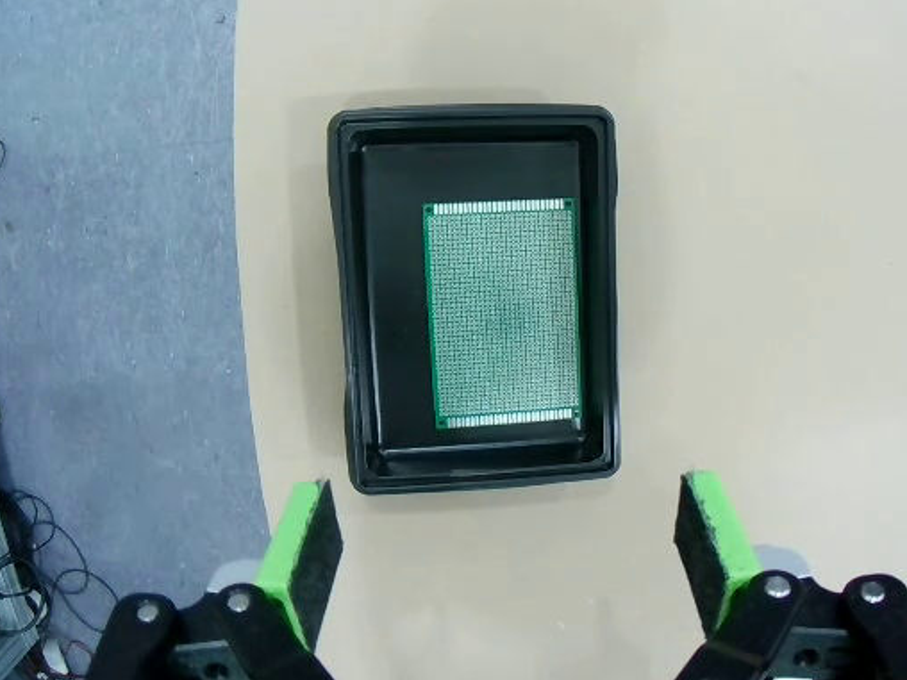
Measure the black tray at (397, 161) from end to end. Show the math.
True span ≈ 19.0 cm
Edge pixels: (469, 106), (487, 486)
Span in pixels = √((487 - 469)² + (486 - 106)²) = 380 px
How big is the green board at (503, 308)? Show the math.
True span ≈ 11.8 cm
Edge pixels: (499, 202), (509, 423)
Span in pixels = √((509 - 499)² + (423 - 202)²) = 221 px
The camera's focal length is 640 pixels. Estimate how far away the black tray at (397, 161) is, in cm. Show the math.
Distance = focal length · true span / span in pixels = 640 · 19.0 / 380 = 32.0 cm
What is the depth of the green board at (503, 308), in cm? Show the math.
Distance = focal length · true span / span in pixels = 640 · 11.8 / 221 = 34.2 cm
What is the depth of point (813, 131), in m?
0.357
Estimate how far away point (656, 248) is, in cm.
34.9
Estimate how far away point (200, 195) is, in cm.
112.3
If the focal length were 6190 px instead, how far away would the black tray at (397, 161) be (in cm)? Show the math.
Distance = focal length · true span / span in pixels = 6190 · 19.0 / 380 = 309.5 cm
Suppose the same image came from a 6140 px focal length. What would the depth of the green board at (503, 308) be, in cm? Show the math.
Distance = focal length · true span / span in pixels = 6140 · 11.8 / 221 = 327.8 cm
